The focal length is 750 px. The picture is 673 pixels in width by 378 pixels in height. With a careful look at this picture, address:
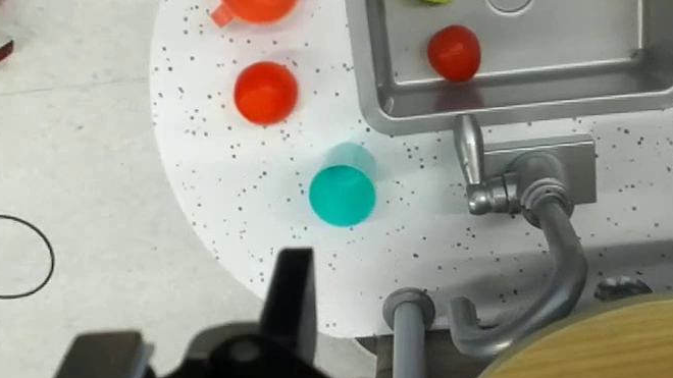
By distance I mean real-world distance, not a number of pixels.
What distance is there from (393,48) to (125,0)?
646mm

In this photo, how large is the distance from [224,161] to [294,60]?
100 millimetres

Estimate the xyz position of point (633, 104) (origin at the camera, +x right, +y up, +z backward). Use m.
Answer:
(0.222, 0.063, -0.543)

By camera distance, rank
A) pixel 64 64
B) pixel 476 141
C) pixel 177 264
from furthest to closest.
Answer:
1. pixel 177 264
2. pixel 64 64
3. pixel 476 141

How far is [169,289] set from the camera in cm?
127.6

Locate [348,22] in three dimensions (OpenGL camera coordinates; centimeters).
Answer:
(0.9, 12.2, -54.9)

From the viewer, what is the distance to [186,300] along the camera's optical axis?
50.42 inches

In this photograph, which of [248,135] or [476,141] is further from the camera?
[248,135]

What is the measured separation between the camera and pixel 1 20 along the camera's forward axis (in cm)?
115.8

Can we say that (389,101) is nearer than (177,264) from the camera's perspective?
Yes

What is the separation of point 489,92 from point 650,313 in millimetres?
279

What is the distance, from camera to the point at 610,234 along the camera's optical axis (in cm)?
57.9

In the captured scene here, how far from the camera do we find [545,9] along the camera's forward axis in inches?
23.27

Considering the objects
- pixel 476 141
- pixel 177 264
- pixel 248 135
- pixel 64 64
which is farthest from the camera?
pixel 177 264

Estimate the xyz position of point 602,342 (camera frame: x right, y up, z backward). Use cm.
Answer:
(12.7, -7.4, -35.0)

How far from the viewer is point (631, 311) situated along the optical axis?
0.345m

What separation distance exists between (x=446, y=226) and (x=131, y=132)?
0.732 m

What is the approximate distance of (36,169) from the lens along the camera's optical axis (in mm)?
1232

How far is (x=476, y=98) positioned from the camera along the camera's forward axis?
1.907ft

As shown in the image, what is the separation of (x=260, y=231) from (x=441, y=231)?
146mm

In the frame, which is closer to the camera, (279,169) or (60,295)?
(279,169)

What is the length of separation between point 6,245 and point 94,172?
20.9 centimetres

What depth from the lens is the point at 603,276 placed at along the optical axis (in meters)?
0.591
